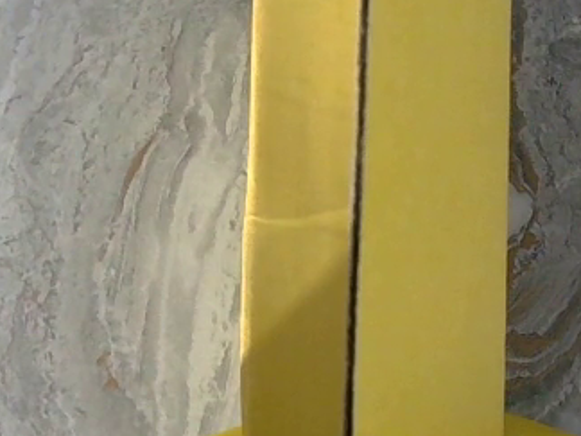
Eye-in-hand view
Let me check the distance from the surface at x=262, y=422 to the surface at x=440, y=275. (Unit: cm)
Approximately 2.3 cm.
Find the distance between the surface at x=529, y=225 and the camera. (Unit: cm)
Approximately 21.1 cm.
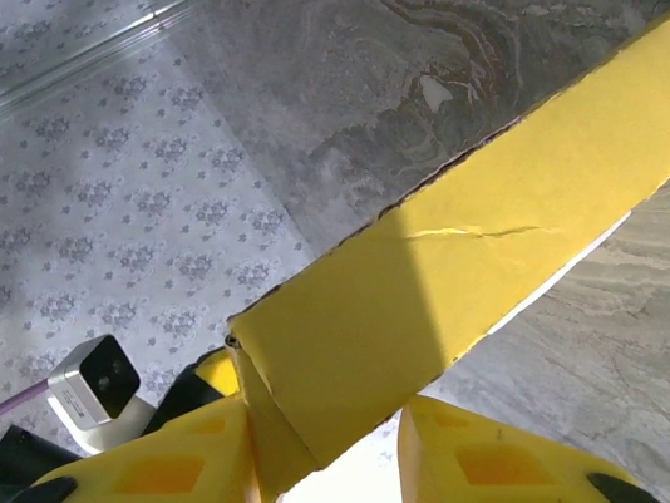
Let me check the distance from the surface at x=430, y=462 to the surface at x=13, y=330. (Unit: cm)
Approximately 78.4 cm.
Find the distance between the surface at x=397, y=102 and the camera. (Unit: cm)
Approximately 26.2 cm.
